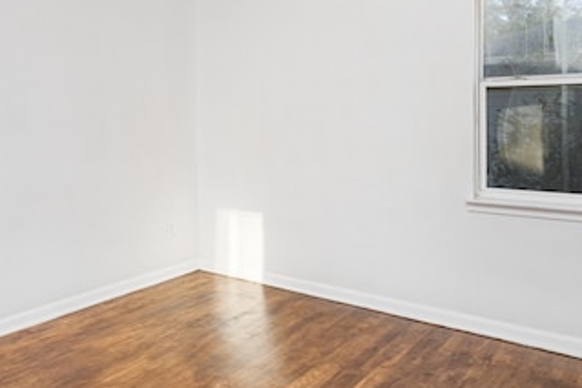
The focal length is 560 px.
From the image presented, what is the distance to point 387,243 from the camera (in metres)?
3.92

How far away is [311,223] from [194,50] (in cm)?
171

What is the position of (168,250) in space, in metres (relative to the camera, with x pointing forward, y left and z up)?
(4.40, 0.98, -0.45)

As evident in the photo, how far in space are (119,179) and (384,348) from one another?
2.02 m

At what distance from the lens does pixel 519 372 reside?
10.5ft

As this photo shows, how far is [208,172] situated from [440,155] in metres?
1.82

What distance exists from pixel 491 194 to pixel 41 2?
2987mm

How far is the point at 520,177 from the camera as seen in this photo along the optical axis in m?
3.60

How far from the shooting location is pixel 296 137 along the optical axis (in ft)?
13.7

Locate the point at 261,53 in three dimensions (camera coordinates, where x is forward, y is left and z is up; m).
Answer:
(4.22, 0.23, 1.08)

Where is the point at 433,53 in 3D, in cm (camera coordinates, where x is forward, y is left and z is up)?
(362, -85, 89)

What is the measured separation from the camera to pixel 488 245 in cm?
362

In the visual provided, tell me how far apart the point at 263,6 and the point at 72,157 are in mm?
1861

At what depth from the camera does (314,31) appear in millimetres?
3995

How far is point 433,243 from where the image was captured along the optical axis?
12.4 ft

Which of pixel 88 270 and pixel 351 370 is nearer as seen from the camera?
pixel 351 370

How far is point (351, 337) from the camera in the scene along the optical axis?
3.49 m

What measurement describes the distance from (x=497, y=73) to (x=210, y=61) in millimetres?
2093

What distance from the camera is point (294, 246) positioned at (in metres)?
4.27

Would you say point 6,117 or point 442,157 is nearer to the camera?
point 6,117
